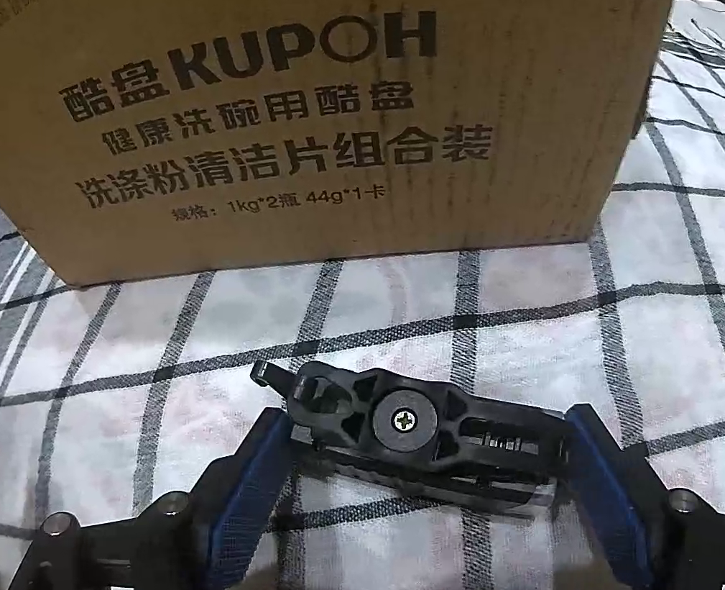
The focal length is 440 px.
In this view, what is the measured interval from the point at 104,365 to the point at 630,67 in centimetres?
20.2

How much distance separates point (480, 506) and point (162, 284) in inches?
5.68

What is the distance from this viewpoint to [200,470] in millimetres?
128

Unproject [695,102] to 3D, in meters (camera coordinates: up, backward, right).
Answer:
(0.126, -0.204, 0.207)

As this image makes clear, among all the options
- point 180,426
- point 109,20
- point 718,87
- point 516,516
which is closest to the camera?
point 109,20

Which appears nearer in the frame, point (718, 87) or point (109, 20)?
point (109, 20)

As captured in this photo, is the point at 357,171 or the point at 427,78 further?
the point at 357,171

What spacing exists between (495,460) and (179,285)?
0.447 ft

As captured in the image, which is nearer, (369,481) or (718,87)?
(369,481)

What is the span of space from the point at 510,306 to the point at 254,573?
0.12 m

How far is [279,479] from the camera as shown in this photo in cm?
9.9

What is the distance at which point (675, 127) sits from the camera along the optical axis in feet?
0.62

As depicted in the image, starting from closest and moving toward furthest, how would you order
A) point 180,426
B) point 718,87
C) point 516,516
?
point 516,516 → point 180,426 → point 718,87

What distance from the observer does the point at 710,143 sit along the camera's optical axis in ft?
0.59

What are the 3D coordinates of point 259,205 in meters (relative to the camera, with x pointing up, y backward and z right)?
(0.028, -0.137, -0.033)

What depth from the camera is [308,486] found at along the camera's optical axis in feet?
0.40

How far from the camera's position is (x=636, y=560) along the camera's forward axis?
2.17 inches

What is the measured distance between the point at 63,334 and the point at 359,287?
137mm

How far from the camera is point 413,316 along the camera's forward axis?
148 mm

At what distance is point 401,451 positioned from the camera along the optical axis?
9.4 cm

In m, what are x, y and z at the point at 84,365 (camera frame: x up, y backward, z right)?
(-0.028, -0.156, -0.116)

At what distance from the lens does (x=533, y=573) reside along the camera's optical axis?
3.82 inches

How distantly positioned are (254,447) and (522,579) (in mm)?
79
